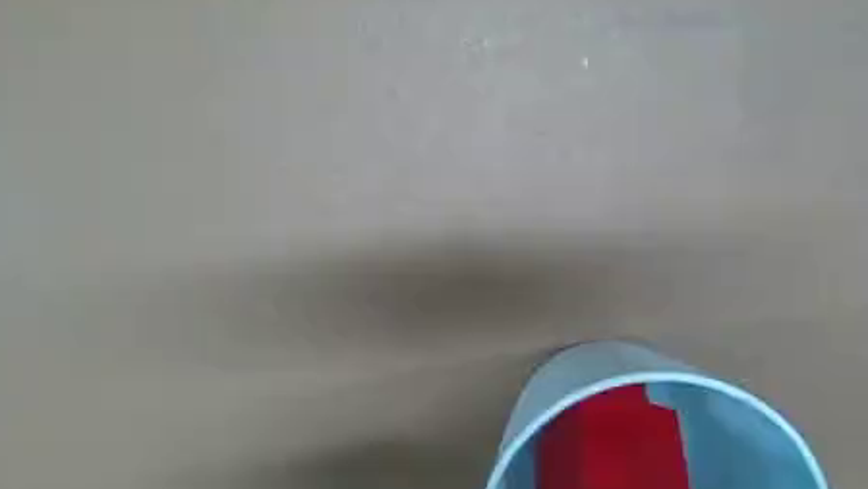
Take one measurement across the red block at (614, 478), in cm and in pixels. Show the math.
Actual size ≈ 4.1 cm
Edges: (536, 478), (687, 478)
Apparent size = 687 − 536 = 151 px
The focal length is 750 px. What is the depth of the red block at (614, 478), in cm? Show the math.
Depth = focal length × actual size / apparent size = 750 × 4.1 / 151 = 20.4 cm
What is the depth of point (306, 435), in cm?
23.8
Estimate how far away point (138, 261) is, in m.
0.229
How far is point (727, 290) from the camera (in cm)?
23.5
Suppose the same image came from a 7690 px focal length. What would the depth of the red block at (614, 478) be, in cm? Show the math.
Depth = focal length × actual size / apparent size = 7690 × 4.1 / 151 = 208.8 cm
